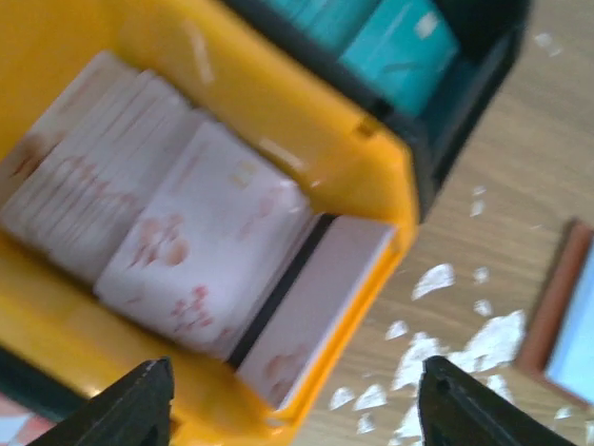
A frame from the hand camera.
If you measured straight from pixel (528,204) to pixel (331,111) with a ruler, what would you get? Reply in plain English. roughly 17.6 cm
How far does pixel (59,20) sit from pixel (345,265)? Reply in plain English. Roughly 15.0 cm in a straight line.
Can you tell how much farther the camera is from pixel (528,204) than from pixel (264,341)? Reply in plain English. Approximately 7.7 cm.
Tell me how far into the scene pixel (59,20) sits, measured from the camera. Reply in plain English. Around 16.2 cm.
